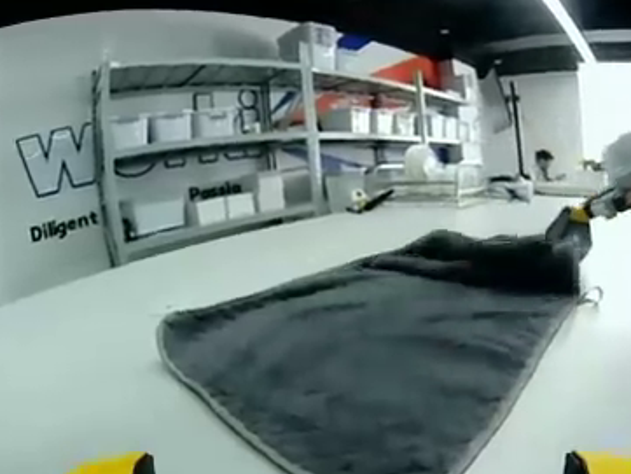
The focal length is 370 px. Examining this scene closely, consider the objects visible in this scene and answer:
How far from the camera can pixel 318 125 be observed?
3.40m

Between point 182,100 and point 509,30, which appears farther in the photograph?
point 509,30

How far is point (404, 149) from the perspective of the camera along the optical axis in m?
4.25

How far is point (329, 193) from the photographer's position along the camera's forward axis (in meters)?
2.95

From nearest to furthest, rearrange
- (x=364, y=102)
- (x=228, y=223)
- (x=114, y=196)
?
(x=114, y=196)
(x=228, y=223)
(x=364, y=102)

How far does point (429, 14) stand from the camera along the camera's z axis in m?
3.65

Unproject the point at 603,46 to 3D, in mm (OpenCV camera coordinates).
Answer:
(4254, -3266, 3910)

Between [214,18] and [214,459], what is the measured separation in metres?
3.49

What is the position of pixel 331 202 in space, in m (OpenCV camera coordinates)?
(0.122, -0.280, 2.958)

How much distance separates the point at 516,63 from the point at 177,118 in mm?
5348

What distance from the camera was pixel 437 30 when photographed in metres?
4.03

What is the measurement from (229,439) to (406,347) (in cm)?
16.6

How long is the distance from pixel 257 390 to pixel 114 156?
6.927 feet

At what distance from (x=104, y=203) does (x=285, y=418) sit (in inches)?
102.95

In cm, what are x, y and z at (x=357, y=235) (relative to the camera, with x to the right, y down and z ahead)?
(10.9, -0.5, 96.7)

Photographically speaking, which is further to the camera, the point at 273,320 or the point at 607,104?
the point at 607,104

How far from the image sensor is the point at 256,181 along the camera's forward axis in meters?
2.86

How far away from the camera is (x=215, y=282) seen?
2.103 feet

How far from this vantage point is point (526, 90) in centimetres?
515.1

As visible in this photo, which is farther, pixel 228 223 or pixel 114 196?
pixel 228 223

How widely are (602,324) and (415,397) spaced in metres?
0.24

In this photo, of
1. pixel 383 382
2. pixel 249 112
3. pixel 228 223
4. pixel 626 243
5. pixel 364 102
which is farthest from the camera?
pixel 364 102

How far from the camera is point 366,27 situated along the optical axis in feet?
12.32
